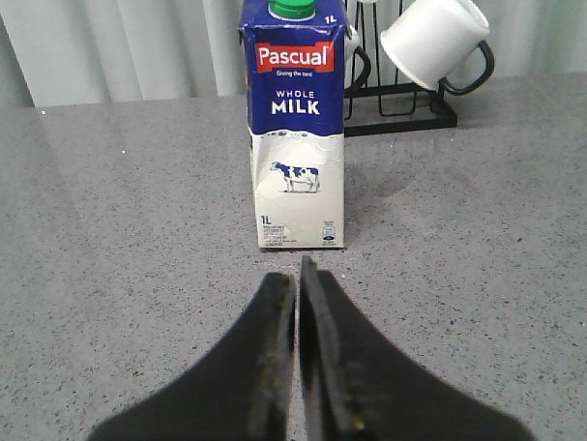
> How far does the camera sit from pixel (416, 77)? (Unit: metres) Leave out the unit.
0.525
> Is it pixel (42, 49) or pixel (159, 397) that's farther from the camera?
pixel (42, 49)
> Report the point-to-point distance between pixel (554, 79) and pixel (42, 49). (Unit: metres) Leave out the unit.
0.753
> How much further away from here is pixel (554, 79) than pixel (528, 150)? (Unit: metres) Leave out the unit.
0.160
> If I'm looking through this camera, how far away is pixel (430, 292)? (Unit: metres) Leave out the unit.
0.365
